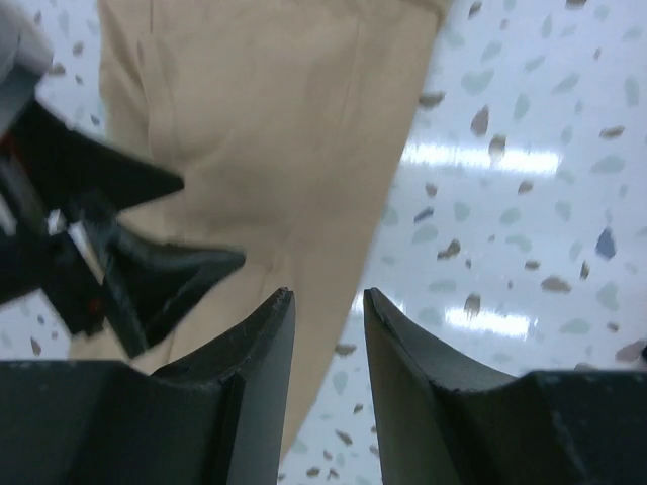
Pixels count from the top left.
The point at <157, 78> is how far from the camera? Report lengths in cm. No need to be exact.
~33 centimetres

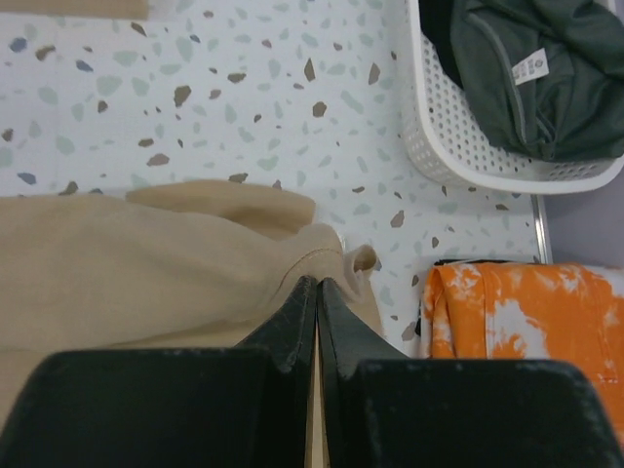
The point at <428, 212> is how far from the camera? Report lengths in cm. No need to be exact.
~43 centimetres

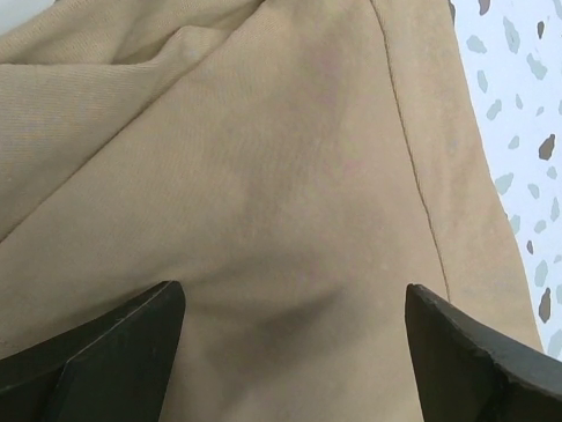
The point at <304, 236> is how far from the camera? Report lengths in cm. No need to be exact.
~16 centimetres

